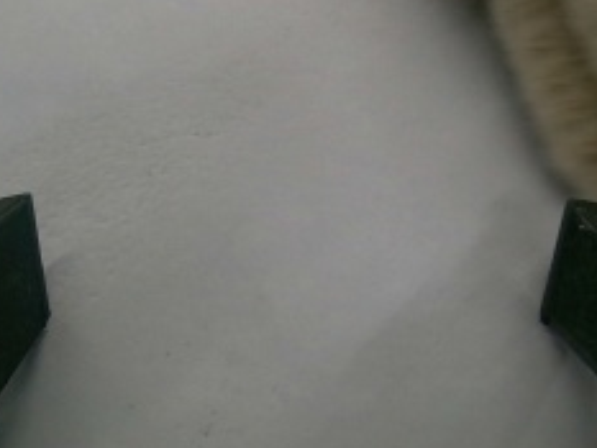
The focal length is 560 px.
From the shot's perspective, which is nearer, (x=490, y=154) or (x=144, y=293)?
(x=144, y=293)

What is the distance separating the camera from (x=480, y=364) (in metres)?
0.098

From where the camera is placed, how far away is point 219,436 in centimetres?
8.8

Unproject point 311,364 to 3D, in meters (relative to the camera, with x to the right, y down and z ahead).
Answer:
(0.002, 0.024, 0.095)

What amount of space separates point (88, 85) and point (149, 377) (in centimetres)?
6.5

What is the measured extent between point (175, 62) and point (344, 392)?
3.09 inches

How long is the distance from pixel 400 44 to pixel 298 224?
5.3 centimetres

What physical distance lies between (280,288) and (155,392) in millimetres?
28

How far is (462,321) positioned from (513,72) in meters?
0.062

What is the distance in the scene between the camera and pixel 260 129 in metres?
0.116

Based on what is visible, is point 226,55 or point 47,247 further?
point 226,55

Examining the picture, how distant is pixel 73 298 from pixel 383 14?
0.312 ft

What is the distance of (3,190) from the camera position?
104 mm

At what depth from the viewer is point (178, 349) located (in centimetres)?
9.3

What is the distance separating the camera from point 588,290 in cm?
8.4

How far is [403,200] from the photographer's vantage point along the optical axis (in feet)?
0.366

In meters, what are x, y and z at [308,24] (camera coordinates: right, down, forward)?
(0.002, -0.046, 0.131)

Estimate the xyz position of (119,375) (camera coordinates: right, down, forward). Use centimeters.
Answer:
(-3.0, 2.5, 9.1)

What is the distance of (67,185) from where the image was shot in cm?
10.6

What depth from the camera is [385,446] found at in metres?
0.090
